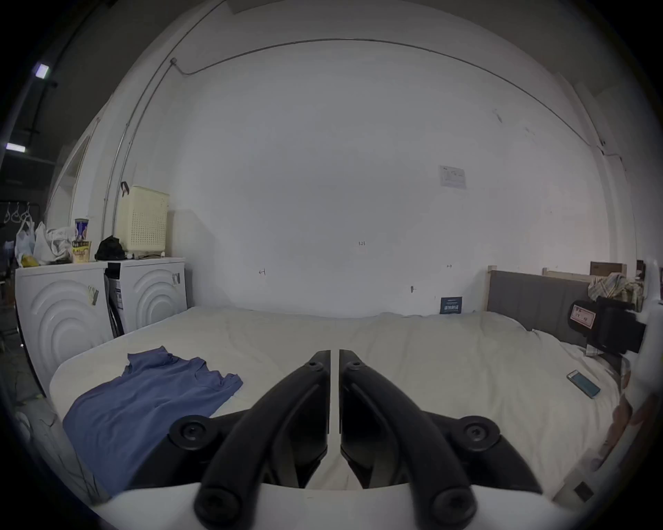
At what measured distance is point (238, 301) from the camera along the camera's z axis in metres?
1.269

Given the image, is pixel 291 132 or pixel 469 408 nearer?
pixel 469 408

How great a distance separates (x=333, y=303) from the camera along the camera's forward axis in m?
1.222

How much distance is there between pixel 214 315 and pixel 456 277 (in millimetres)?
1547

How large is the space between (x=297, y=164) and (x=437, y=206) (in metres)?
0.982

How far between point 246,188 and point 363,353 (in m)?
1.249

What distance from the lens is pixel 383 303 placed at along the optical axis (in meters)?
1.205

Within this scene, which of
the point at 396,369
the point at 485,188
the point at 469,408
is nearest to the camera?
the point at 469,408

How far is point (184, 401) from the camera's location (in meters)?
0.310

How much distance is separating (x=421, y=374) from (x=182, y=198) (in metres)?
1.926

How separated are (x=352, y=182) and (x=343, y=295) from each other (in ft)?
2.379

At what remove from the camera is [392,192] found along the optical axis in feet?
3.860

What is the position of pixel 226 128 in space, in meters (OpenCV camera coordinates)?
(-0.879, -1.144, 1.224)

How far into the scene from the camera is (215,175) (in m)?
1.244

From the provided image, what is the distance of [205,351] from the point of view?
0.584 m

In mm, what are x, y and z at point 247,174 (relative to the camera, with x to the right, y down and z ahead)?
(-604, -653, 1228)

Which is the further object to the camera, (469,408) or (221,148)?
(221,148)

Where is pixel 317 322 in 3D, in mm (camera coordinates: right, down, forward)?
(-76, 306, 1023)

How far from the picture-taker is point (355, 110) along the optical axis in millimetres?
1153

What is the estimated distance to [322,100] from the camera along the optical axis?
45.82 inches

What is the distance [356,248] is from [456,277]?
0.719 metres

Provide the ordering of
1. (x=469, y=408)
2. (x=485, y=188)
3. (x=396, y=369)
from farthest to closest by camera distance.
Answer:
(x=485, y=188) → (x=396, y=369) → (x=469, y=408)
